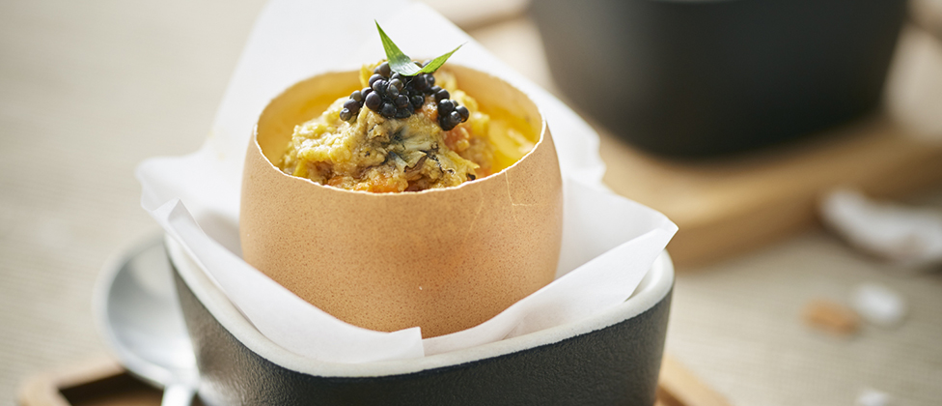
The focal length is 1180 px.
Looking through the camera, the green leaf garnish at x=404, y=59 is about 166 millimetres away.
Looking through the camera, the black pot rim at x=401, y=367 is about 157 millimetres away.
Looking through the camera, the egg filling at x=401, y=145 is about 165 millimetres away.
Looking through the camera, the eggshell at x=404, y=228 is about 156 millimetres away.
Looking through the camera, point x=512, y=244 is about 163 millimetres away.
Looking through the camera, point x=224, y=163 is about 196 millimetres away.
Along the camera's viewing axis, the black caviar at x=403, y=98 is 163 millimetres out.
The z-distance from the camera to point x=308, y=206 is 157 millimetres.
